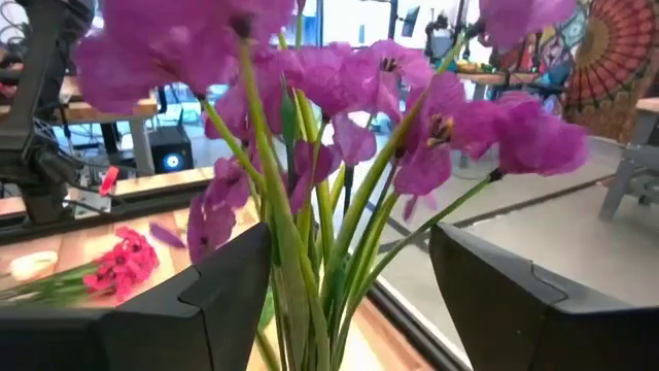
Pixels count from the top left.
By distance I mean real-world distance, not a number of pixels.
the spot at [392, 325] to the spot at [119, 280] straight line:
332 mm
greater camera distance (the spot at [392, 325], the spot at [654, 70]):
the spot at [654, 70]
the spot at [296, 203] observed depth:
109 mm
